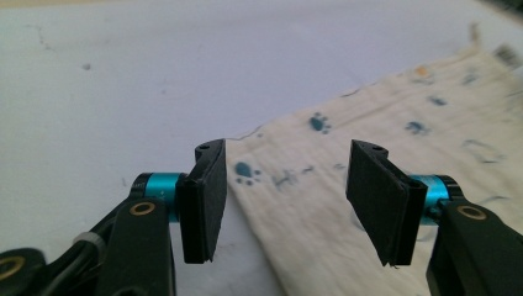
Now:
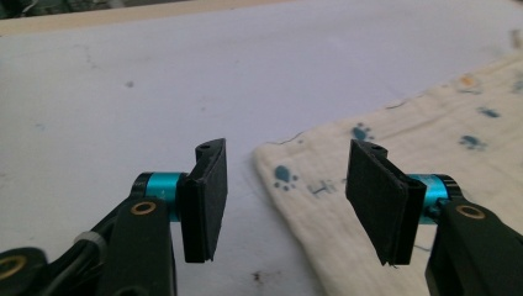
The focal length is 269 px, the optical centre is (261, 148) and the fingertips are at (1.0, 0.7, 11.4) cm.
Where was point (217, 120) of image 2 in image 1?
[180, 108]
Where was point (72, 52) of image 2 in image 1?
[23, 32]
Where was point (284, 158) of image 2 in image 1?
[244, 153]
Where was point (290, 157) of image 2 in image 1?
[250, 152]
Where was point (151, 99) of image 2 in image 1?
[110, 83]
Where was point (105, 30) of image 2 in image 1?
[59, 11]
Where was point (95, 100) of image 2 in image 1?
[48, 82]
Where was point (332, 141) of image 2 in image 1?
[291, 132]
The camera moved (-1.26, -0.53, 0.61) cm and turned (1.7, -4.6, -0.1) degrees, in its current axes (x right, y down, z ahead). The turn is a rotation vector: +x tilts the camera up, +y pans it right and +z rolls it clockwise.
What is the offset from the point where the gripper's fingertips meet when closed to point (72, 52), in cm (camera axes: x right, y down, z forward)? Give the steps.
Same point in image 1: (23, 32)
Lens distortion: small
Corrected for the turn = (23, 32) rotated by (-1.7, 4.6, 0.1) degrees = (62, 48)
Parallax in x = 62 - 72 = -10 px
Pixels from centre = 62 - 261 = -199 px
Depth = (focal length * move right - pixels from centre * move ahead) / parallax = (269 * (-1.26) - (-199) * 0.61) / (-10) = (-338.94 - (-121.39)) / (-10) = -217.55 / (-10) = 21.8 cm
Right of the camera ~ -15.6 cm
Down from the camera ~ -7.9 cm
From the fingertips = (right, down, depth) - fingertips = (-15.6, -7.9, 21.8) - (1.0, 0.7, 11.4) = (-16.6, -8.6, 10.4) cm
Is that point where the fingertips would close? no
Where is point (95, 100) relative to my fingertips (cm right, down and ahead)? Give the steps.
Same point in image 1: (48, 82)
Lens distortion: small
Corrected for the turn = (48, 82) rotated by (-1.7, 4.6, 0.1) degrees = (82, 94)
Parallax in x = 82 - 95 = -13 px
Pixels from centre = 82 - 261 = -179 px
Depth = (focal length * move right - pixels from centre * move ahead) / parallax = (269 * (-1.26) - (-179) * 0.61) / (-13) = (-338.94 - (-109.19)) / (-13) = -229.75 / (-13) = 17.7 cm
Right of the camera ~ -11.1 cm
Down from the camera ~ -3.2 cm
From the fingertips = (right, down, depth) - fingertips = (-11.1, -3.2, 17.7) - (1.0, 0.7, 11.4) = (-12.1, -3.9, 6.3) cm
Is that point where the fingertips would close? no
